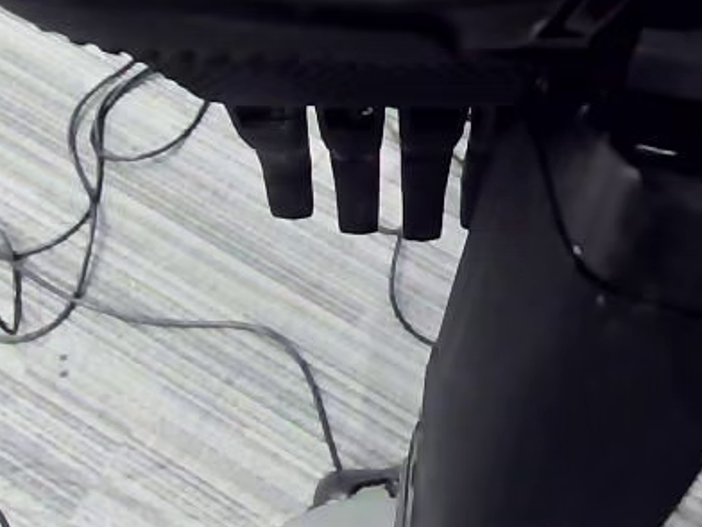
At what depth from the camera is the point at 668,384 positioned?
2.37 inches

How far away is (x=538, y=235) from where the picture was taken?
0.06 m

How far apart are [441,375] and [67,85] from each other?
0.77m

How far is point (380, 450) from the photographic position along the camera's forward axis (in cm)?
54.5

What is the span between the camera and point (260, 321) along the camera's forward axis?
608 mm

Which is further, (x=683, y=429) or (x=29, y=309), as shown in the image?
(x=29, y=309)

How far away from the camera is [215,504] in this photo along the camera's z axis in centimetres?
56.1

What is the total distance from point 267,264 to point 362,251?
0.11 metres

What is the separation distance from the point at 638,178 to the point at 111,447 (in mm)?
634

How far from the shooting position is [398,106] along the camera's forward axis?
0.08m

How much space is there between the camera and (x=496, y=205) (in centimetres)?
7.2

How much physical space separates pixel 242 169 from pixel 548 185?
2.070ft

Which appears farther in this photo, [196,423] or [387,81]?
[196,423]

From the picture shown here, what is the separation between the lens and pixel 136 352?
2.030 feet

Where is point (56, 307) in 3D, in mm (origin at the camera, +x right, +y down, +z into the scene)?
(-312, 48, 647)

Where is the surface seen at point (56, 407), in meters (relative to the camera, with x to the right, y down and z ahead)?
(-0.296, 0.149, 0.613)

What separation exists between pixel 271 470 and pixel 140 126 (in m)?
0.43

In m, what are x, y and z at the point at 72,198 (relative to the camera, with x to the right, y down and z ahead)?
(-0.312, -0.074, 0.684)

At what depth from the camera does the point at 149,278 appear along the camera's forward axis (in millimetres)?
641

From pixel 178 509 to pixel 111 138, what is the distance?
426 millimetres

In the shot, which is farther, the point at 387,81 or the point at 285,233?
the point at 285,233
